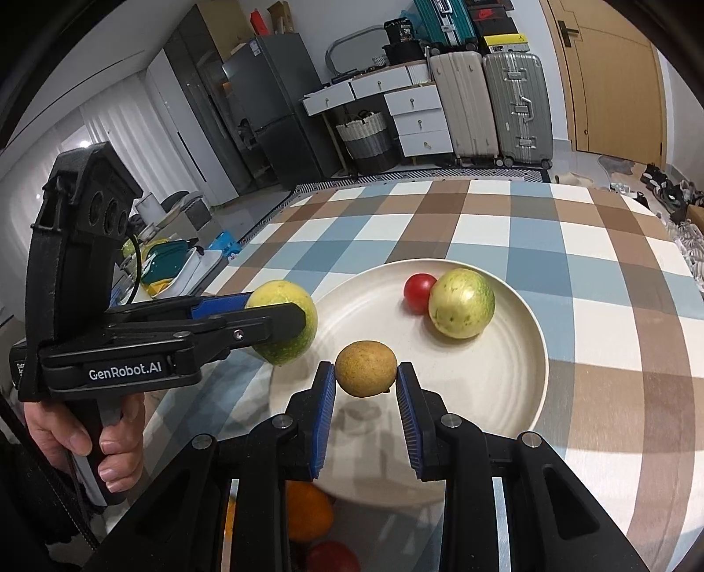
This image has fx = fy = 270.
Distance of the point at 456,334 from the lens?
About 17.2 cm.
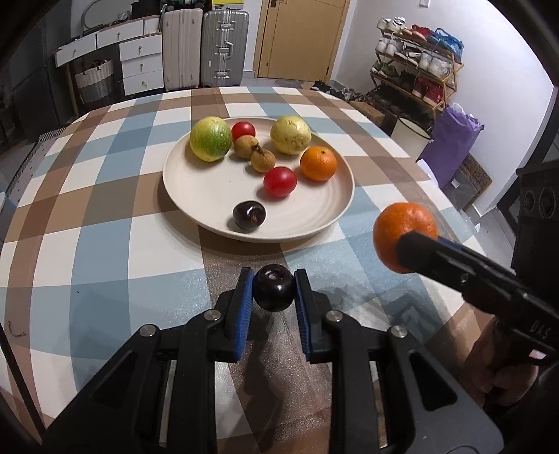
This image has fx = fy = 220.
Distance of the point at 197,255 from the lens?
About 16.3 cm.
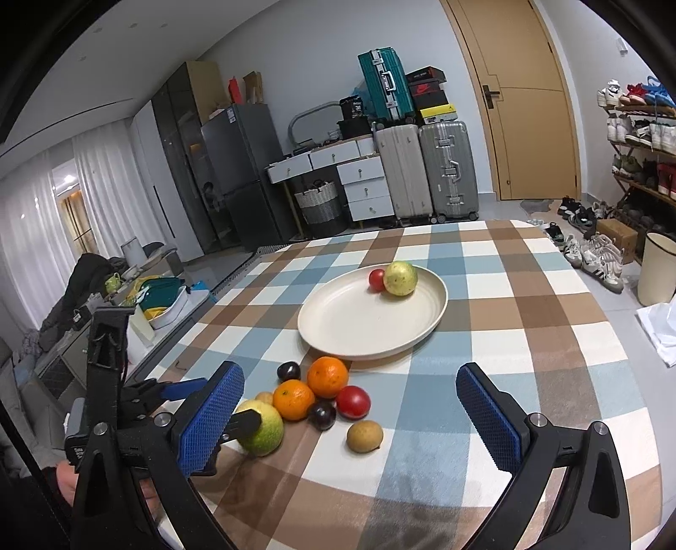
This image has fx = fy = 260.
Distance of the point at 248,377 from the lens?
About 30.3 cm.
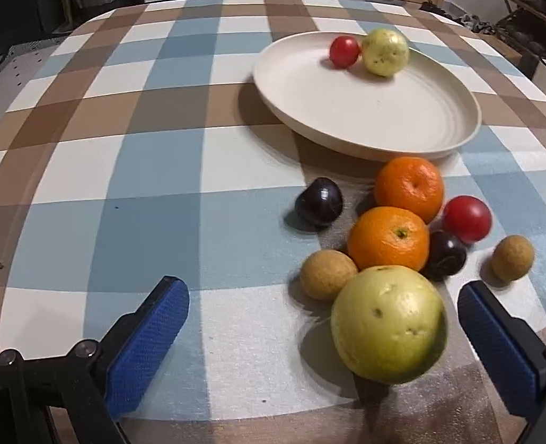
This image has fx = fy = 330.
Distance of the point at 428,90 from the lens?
About 27.5 cm.
